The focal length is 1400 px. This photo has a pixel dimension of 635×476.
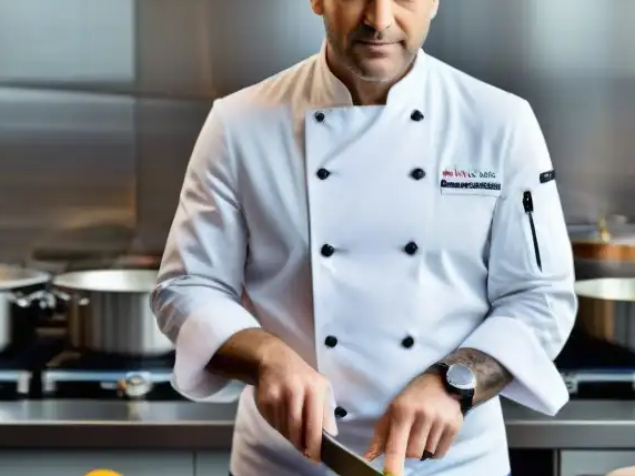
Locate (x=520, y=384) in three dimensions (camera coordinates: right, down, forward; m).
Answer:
(0.28, 0.21, 1.96)

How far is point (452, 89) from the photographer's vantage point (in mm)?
2235

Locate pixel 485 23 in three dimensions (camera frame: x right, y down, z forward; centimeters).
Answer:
(42, -53, 345)

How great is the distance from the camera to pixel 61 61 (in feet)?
11.4

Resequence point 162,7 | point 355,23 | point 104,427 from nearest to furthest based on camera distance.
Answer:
point 355,23
point 104,427
point 162,7

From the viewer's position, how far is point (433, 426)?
1.75 m

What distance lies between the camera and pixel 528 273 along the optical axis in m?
2.08

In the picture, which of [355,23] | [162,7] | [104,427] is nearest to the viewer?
[355,23]

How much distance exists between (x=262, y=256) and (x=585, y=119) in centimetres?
152

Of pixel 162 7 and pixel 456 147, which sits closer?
pixel 456 147

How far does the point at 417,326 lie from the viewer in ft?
6.99

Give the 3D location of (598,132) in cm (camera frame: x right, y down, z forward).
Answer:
(70, -26, 346)

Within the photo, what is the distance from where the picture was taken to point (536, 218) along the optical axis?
210 cm

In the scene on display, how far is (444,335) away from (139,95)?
61.3 inches

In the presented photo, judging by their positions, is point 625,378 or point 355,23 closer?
point 355,23

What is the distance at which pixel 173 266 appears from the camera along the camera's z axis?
6.97 feet

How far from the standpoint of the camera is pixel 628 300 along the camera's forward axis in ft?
9.16

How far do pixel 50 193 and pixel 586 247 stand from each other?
1.32 metres

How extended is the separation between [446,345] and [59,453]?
0.90 metres

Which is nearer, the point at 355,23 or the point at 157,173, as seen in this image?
the point at 355,23

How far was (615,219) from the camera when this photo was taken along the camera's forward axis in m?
3.47

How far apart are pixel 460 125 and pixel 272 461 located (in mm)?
599

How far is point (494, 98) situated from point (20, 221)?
1658mm
